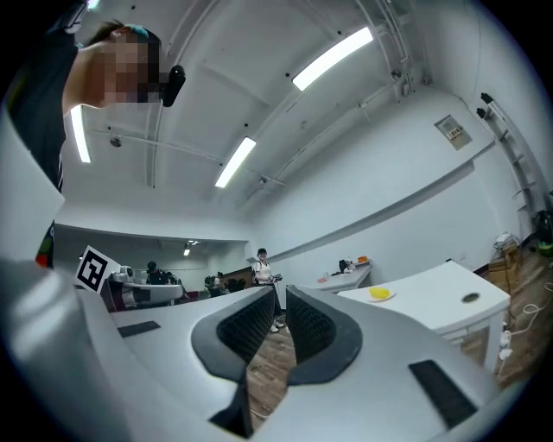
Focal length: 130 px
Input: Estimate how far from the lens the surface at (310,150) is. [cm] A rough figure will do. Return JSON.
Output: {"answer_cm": 245}
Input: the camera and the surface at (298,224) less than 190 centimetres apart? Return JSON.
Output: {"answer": false}
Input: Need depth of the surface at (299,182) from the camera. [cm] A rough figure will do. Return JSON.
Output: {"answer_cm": 288}
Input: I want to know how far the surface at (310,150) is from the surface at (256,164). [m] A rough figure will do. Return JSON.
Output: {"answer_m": 1.23}
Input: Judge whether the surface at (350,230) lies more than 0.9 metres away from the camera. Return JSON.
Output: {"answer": true}
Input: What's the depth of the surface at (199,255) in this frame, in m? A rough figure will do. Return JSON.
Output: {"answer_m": 6.30}
